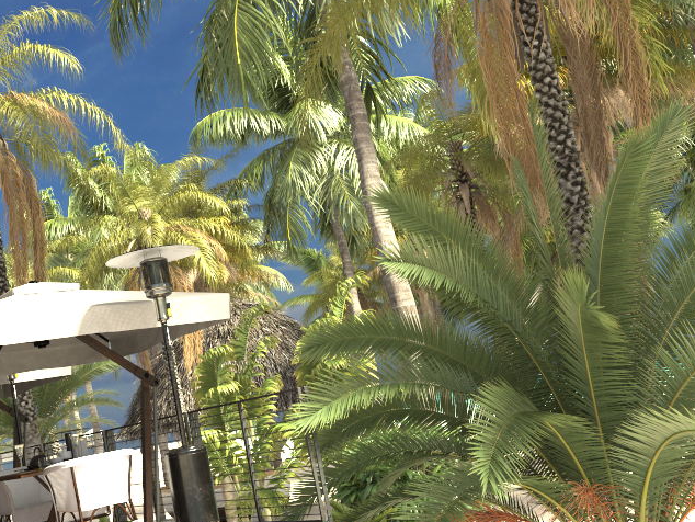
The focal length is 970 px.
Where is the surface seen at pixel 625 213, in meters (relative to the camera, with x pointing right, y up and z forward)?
(2.00, 0.34, 7.20)

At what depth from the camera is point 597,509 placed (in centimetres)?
765

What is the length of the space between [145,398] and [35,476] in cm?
128

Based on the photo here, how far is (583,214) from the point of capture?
10405 millimetres

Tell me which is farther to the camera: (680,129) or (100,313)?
(680,129)

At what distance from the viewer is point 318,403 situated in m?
7.19

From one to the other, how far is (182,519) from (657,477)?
3.65m

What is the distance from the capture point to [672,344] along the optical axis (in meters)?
7.14

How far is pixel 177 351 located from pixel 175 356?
0.96 ft

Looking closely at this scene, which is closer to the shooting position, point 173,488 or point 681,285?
point 173,488

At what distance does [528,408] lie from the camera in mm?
6844

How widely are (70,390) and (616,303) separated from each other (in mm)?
16391

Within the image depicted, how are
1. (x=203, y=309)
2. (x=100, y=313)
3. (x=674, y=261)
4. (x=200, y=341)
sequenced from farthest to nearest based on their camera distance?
1. (x=200, y=341)
2. (x=674, y=261)
3. (x=203, y=309)
4. (x=100, y=313)

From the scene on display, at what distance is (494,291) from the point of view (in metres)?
7.76

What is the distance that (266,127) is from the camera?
1271 inches

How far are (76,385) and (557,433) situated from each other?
16.0 metres

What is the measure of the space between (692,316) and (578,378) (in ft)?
3.58

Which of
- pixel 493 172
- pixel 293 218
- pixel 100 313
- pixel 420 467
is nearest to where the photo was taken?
pixel 100 313

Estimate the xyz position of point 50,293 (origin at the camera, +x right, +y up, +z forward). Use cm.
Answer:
(-245, -27, 787)

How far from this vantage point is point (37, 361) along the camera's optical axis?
9.28m

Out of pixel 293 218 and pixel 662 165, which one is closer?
pixel 662 165

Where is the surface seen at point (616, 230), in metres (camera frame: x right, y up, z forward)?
(1.97, 0.22, 7.33)

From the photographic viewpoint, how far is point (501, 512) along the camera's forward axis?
818 cm
